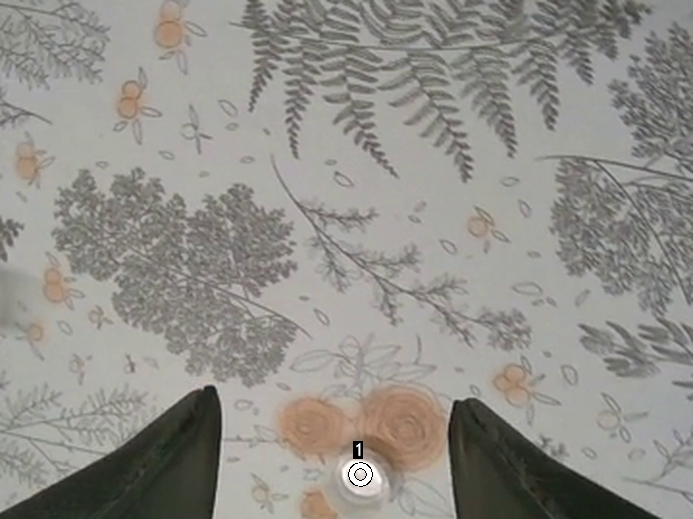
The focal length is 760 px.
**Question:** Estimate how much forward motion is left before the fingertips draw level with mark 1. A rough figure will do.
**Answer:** 8cm.

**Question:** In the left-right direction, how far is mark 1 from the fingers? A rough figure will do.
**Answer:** Right: 1cm.

